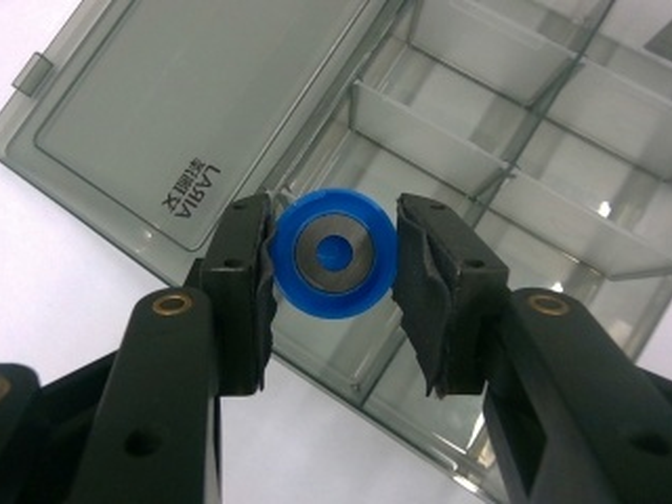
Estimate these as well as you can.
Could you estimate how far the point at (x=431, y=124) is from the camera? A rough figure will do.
166 mm
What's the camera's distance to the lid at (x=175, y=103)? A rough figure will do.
206 mm
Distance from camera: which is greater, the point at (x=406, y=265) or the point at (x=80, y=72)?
The point at (x=80, y=72)
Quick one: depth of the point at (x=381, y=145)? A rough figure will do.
207 mm
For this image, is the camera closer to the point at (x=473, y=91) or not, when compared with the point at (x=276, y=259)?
No
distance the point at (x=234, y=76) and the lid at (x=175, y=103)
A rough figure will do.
30 mm
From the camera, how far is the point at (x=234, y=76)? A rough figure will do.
207 mm
